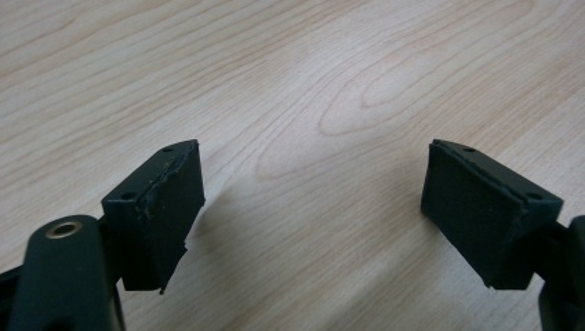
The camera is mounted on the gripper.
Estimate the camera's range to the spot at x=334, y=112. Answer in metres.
about 0.120 m
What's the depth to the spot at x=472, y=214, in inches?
about 2.9 in
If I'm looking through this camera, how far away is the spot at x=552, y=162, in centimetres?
about 10.7 cm
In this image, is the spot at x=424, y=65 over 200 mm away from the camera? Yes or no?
no
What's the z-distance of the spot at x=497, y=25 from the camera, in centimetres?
about 13.7 cm
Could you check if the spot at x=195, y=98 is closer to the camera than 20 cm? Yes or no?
yes
